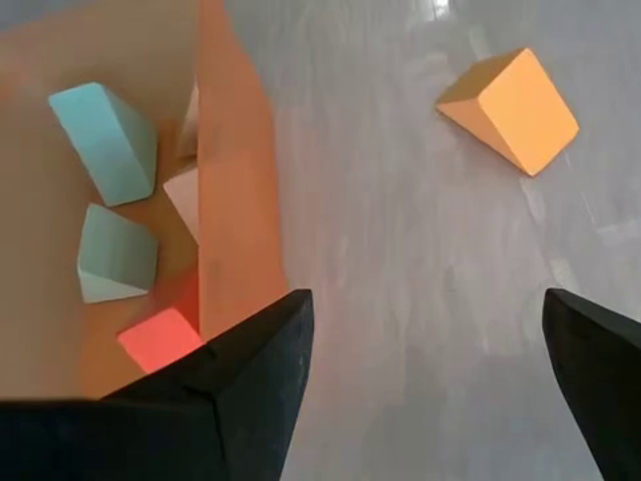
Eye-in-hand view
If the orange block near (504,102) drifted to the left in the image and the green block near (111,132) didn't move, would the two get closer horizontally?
yes
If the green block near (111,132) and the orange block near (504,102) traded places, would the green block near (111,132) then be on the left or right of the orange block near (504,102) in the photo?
right
